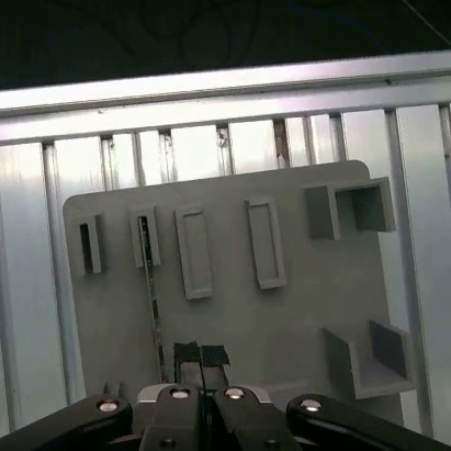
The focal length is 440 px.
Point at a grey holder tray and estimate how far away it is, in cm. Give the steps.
Position in the image: (267, 269)
Endpoints: (79, 327), (385, 289)
Size in pixels = sqrt((385 - 79)^2 + (327 - 289)^2) = 308 px
Physical size ≈ 20.6 cm
Distance = focal length * physical size / size in pixels = 440 * 20.6 / 308 = 29.4 cm
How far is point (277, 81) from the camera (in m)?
0.301
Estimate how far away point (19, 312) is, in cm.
29.0
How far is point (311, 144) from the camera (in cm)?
30.2
